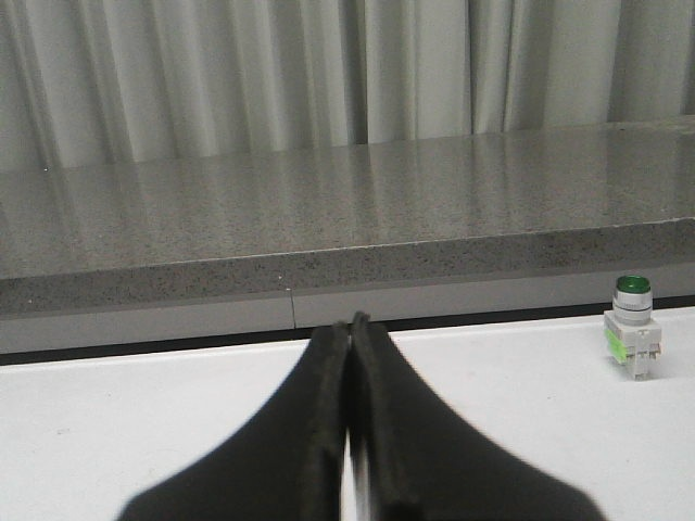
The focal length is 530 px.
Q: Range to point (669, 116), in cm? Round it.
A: Roughly 114 centimetres from the viewpoint.
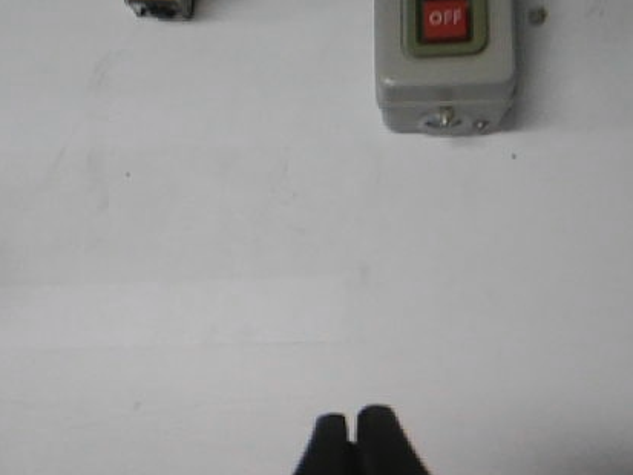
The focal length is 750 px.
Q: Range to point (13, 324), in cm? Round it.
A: Roughly 35 centimetres from the viewpoint.
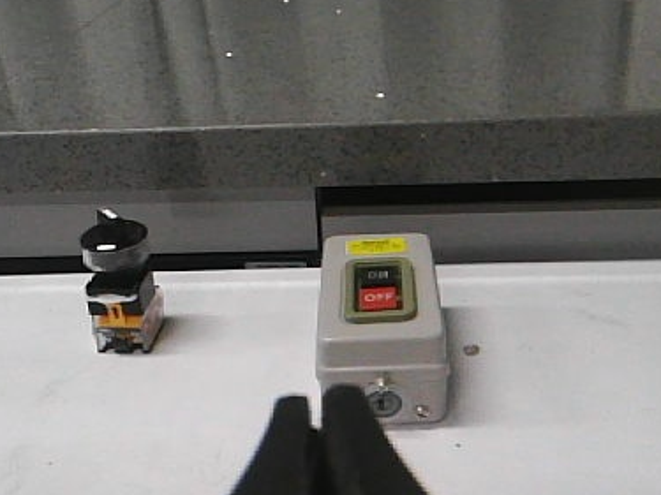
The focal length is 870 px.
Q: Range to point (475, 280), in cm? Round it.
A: Roughly 51 centimetres from the viewpoint.
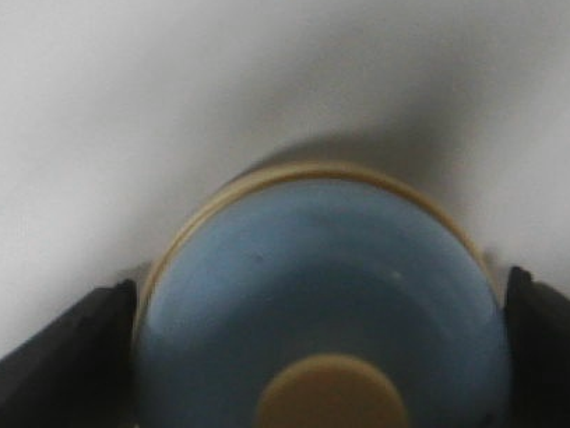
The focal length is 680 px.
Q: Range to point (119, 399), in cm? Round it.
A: Roughly 11 centimetres from the viewpoint.
